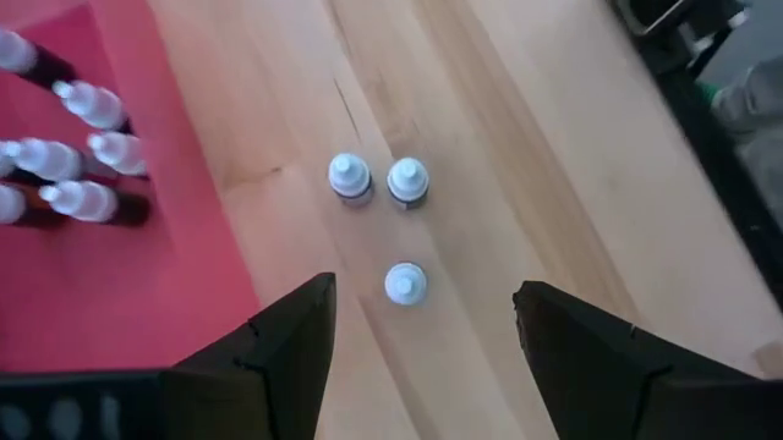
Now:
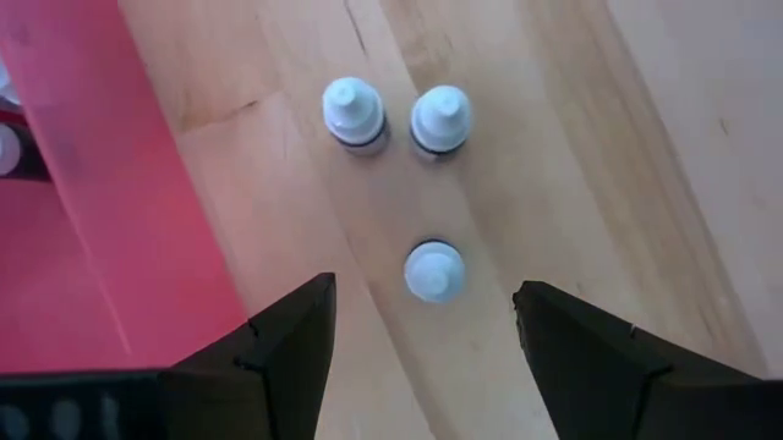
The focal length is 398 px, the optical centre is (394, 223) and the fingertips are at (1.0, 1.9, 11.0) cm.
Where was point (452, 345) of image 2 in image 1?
[424, 344]
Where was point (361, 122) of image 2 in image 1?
[354, 182]
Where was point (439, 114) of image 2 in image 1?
[404, 176]
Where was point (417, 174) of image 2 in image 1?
[394, 217]
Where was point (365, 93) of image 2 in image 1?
[356, 163]
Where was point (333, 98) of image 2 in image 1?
[335, 167]
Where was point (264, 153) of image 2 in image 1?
[284, 204]
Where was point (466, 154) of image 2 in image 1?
[429, 203]
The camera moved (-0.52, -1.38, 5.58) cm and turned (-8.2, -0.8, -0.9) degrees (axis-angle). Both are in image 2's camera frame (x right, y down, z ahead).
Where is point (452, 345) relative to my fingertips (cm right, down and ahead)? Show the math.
In image 1: (424, 344)
Lens distortion: small
Without the rotation = (424, 344) rotated by (8.2, 0.8, 0.9) degrees = (427, 285)
Disparity in y = 285 − 345 = -60 px
Pixels from centre = 285 − 223 = 62 px
Depth = (focal length × move down − pixels from centre × move ahead) ÷ disparity = (398 × (-1.38) − 62 × 5.58) ÷ (-60) = (-549.24 − 345.96) ÷ (-60) = -895.2 ÷ (-60) = 14.9 cm
Right of the camera = (x − centre x) × depth ÷ focal length = (452 − 394) × 14.9 ÷ 398 = 2.2 cm
Down from the camera = (y − centre y) × depth ÷ focal length = (345 − 223) × 14.9 ÷ 398 = 4.6 cm
Offset = (right, down, depth) − fingertips = (2.2, 4.6, 14.9) − (1.0, 1.9, 11.0) = (1.2, 2.7, 3.9) cm
Would closing now pinch that exact spot? no
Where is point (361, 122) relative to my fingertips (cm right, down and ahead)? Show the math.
In image 1: (354, 182)
Lens distortion: small
Without the rotation = (354, 182) rotated by (8.2, 0.8, 0.9) degrees = (360, 123)
Disparity in x = 360 − 361 = -1 px, too small to triangulate
Depth by eye ≈ 10.9 cm
Right of the camera = (x − centre x) × depth ÷ focal length = (361 − 394) × 10.9 ÷ 398 = -0.9 cm
Down from the camera = (y − centre y) × depth ÷ focal length = (122 − 223) × 10.9 ÷ 398 = -2.8 cm
Offset = (right, down, depth) − fingertips = (-0.9, -2.8, 10.9) − (1.0, 1.9, 11.0) = (-1.9, -4.7, -0.1) cm
Would closing now pinch that exact spot? no
